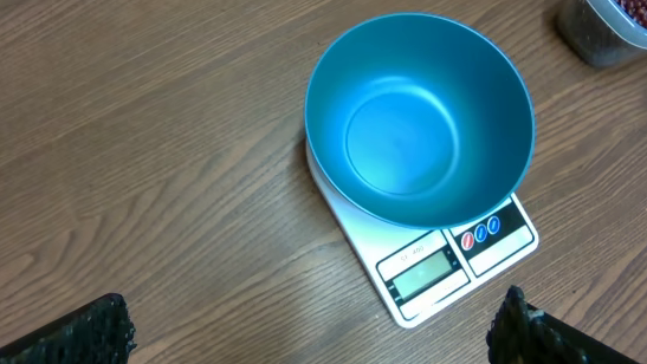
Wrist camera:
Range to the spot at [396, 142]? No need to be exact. 34 cm
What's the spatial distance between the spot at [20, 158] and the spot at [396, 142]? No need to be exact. 35 cm
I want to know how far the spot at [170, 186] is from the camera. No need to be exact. 35 cm
